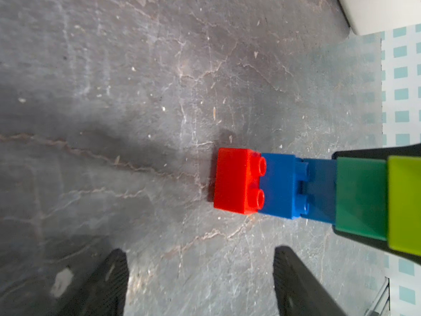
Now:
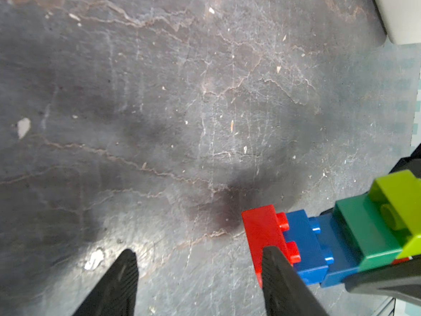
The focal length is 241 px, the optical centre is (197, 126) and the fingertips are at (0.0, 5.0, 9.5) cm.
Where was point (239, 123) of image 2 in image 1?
[221, 110]
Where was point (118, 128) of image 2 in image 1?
[80, 114]
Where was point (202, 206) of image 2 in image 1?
[190, 205]
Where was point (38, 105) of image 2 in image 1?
out of view
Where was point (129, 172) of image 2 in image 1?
[99, 168]
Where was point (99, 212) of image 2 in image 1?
[63, 220]
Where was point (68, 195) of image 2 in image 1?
[18, 200]
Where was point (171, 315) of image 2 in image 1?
out of view
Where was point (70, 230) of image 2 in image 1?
[24, 246]
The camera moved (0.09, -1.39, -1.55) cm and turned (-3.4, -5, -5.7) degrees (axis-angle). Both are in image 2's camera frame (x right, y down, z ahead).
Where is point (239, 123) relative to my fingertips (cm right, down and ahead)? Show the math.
Same point in image 1: (221, 110)
Lens distortion: small
Without the rotation = (221, 110) rotated by (3.4, 5, 5.7) degrees = (245, 99)
Parallax in y = 99 - 123 = -24 px
Pixels from centre = 99 - 126 = -27 px
Depth = (focal length * move down - pixels from centre * move ahead) / parallax = (241 * (-1.39) - (-27) * (-1.55)) / (-24) = (-334.99 - 41.85) / (-24) = -376.84 / (-24) = 15.7 cm
Right of the camera = (x - centre x) * depth / focal length = (239 - 197) * 15.7 / 241 = 2.7 cm
Down from the camera = (y - centre y) * depth / focal length = (123 - 126) * 15.7 / 241 = -0.2 cm
Offset = (right, down, depth) - fingertips = (2.7, -0.2, 15.7) - (0.0, 5.0, 9.5) = (2.7, -5.2, 6.2) cm
Between the fingers? no
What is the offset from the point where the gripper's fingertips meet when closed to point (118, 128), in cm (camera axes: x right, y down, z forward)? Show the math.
Same point in image 1: (80, 114)
Lens distortion: small
Without the rotation = (80, 114) rotated by (3.4, 5, 5.7) degrees = (107, 90)
Parallax in y = 90 - 128 = -38 px
Pixels from centre = 90 - 126 = -36 px
Depth = (focal length * move down - pixels from centre * move ahead) / parallax = (241 * (-1.39) - (-36) * (-1.55)) / (-38) = (-334.99 - 55.8) / (-38) = -390.79 / (-38) = 10.3 cm
Right of the camera = (x - centre x) * depth / focal length = (118 - 197) * 10.3 / 241 = -3.4 cm
Down from the camera = (y - centre y) * depth / focal length = (128 - 126) * 10.3 / 241 = 0.1 cm
Offset = (right, down, depth) - fingertips = (-3.4, 0.1, 10.3) - (0.0, 5.0, 9.5) = (-3.4, -4.9, 0.8) cm
Between the fingers? no
